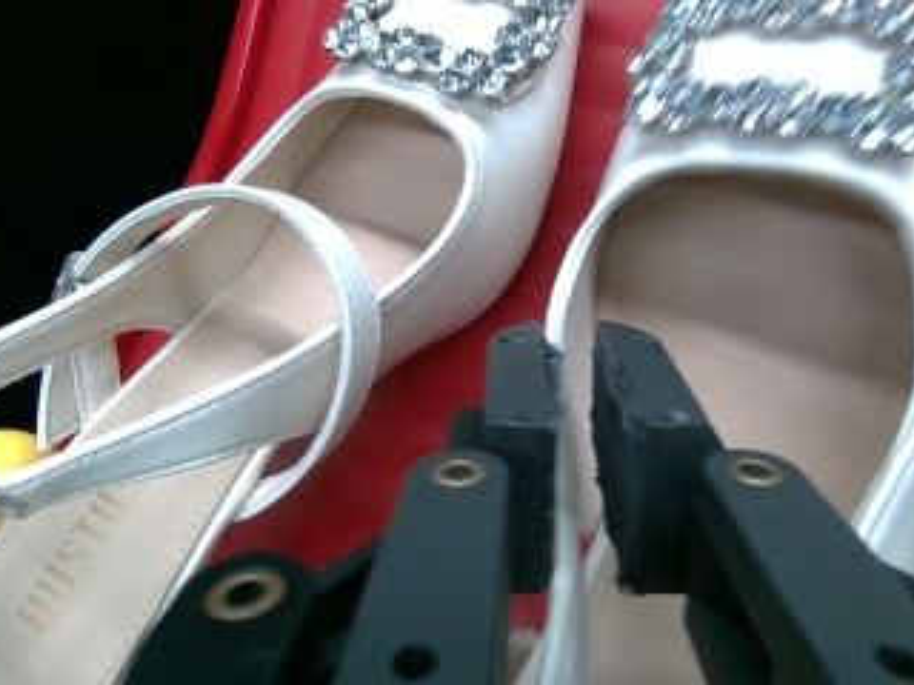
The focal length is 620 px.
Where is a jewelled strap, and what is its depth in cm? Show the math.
Location: (481, 75)
Edge pixels: (332, 51), (552, 51)
Size in the image = 552 − 332 = 220 px
True size ≈ 5.4 cm
Depth = focal length × true size ÷ size in the image = 620 × 5.4 ÷ 220 = 15.2 cm
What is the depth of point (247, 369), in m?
0.156
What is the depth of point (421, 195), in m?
0.174
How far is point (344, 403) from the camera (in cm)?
12.2
